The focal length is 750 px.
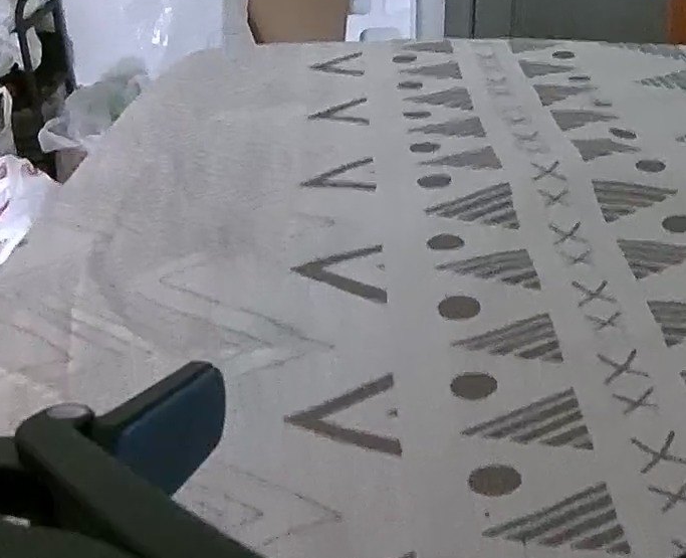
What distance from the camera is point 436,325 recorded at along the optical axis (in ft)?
1.07

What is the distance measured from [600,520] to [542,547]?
0.94 inches

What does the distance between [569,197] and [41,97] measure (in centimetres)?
170.6

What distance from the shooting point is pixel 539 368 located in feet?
1.00

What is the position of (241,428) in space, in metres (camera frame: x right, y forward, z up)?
(-0.040, 0.286, -0.058)

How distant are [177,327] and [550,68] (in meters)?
0.36

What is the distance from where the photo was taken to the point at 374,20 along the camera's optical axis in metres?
1.76

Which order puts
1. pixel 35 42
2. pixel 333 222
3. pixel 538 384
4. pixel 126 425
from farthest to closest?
pixel 35 42
pixel 333 222
pixel 538 384
pixel 126 425

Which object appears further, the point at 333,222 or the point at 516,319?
the point at 333,222

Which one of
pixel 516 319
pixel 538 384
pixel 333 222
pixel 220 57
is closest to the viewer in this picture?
pixel 538 384

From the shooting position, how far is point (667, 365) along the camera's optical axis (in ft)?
0.98

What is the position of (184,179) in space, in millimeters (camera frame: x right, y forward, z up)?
(-96, 437, 57)

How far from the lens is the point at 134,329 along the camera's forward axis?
331 millimetres

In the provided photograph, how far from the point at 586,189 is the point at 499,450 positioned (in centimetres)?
18.6

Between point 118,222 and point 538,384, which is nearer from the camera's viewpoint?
point 538,384

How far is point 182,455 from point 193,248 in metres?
0.26

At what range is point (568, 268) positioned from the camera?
0.35m

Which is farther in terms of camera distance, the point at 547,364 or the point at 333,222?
the point at 333,222

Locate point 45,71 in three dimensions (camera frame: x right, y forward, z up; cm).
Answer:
(-79.1, 178.7, 50.8)

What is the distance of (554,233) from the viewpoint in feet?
1.23

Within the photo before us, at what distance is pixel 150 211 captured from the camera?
1.340 feet

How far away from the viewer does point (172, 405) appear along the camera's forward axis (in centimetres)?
12.1

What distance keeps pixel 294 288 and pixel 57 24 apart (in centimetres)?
176.9
